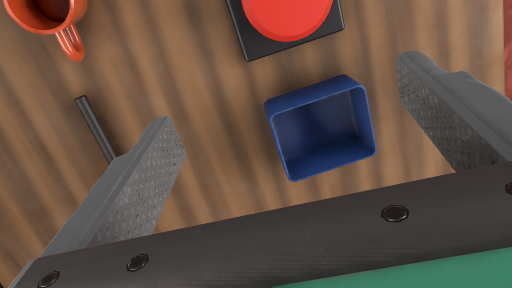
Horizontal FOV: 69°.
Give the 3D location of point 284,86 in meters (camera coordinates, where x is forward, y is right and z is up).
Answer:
(0.492, 0.037, 0.075)

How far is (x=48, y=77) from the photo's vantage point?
452 mm

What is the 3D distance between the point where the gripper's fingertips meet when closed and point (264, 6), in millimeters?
246

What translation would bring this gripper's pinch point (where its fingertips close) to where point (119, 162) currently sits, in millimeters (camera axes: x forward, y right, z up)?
(-33, -68, -25)

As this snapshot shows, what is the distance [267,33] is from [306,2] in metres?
0.052

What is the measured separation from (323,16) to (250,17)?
0.080 meters

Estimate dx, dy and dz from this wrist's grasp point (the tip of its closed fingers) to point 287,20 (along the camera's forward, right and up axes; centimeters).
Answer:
(21.8, 2.1, 11.5)

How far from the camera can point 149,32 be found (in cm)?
44.5

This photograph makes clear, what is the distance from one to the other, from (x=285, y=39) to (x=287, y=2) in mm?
39

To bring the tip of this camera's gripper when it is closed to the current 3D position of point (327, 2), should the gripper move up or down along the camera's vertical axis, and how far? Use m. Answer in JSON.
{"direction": "up", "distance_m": 0.134}

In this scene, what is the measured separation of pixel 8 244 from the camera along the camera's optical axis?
536 mm

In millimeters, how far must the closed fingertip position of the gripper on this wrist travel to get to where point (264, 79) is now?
308

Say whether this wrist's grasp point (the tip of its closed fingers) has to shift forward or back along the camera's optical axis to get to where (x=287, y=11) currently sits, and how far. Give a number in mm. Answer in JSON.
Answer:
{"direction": "forward", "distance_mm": 214}

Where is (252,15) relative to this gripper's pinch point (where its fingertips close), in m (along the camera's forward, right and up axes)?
(0.215, -0.017, 0.119)

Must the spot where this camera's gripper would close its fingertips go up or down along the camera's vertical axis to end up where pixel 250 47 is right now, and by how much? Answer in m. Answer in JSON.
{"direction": "up", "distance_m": 0.099}

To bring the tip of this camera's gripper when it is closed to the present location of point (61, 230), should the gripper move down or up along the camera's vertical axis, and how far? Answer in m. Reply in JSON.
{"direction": "down", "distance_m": 0.044}

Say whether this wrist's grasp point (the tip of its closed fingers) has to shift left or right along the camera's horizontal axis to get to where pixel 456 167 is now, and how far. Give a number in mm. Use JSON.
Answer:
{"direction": "right", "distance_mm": 51}

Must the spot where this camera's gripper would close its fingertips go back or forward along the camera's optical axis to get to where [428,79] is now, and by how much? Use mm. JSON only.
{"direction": "back", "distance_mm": 48}

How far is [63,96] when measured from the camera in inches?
18.22

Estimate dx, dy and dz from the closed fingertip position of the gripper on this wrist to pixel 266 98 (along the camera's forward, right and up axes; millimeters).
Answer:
(311, 1, 43)
